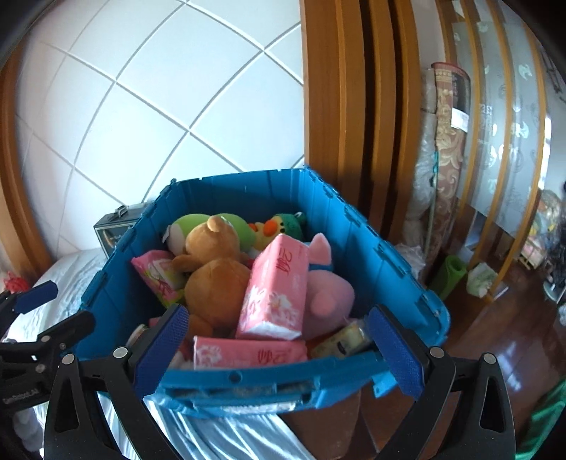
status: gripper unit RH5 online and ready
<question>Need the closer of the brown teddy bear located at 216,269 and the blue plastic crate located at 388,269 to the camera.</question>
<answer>the blue plastic crate</answer>
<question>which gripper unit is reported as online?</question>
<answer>the unit reported online is RH5.</answer>
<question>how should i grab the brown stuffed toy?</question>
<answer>gently squeeze its soft body</answer>
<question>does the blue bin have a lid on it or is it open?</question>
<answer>it's open at the top with no lid on.</answer>
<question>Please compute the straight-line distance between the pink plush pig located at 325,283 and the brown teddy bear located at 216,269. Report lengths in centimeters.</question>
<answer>14.1 centimeters</answer>
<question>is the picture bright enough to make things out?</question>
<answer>yes, the scene is well lit and most things are easy to see.</answer>
